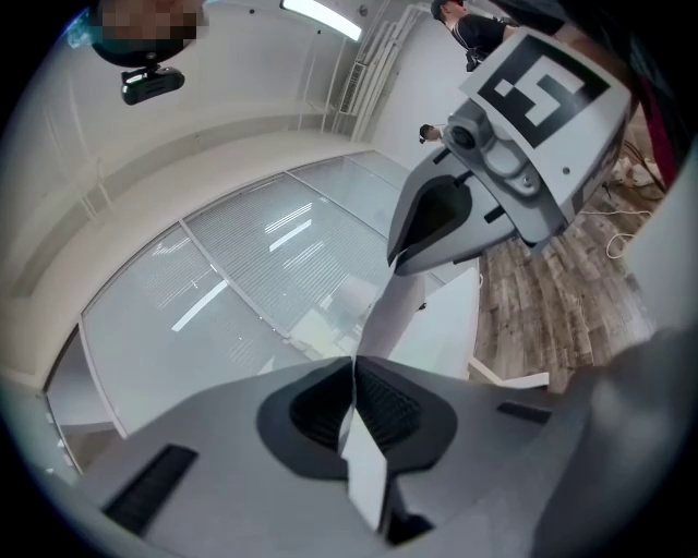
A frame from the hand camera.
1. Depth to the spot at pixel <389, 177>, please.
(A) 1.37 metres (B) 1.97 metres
B
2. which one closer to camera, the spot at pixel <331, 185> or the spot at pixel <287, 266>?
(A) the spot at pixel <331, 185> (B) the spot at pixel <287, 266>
B
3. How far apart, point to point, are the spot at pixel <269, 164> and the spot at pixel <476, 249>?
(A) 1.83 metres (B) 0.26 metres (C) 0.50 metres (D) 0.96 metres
A
